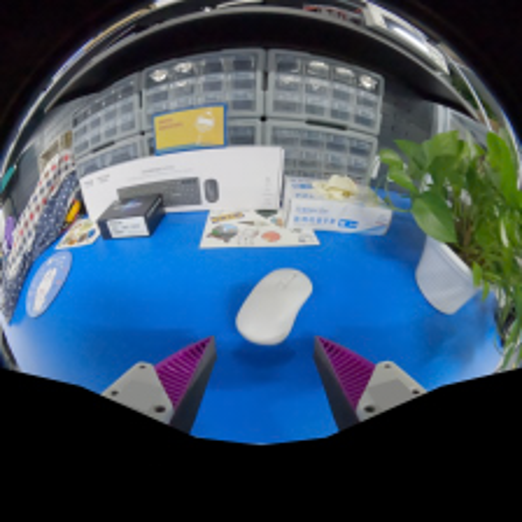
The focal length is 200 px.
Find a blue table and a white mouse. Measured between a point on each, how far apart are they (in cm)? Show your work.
Blue table: at (140, 327), depth ≈ 22.0 cm
White mouse: at (273, 304), depth ≈ 22.6 cm
Gap in the image plane ≈ 17.4 cm
Depth gap = 22.6 - 22.0 = 0.6 cm
Straight-line distance = sqrt(gap in the image plane^2 + depth gap^2) = sqrt(17.4^2 + 0.6^2) = 17.4 cm
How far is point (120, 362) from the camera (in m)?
0.18
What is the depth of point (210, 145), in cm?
33.7
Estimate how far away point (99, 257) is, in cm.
31.5
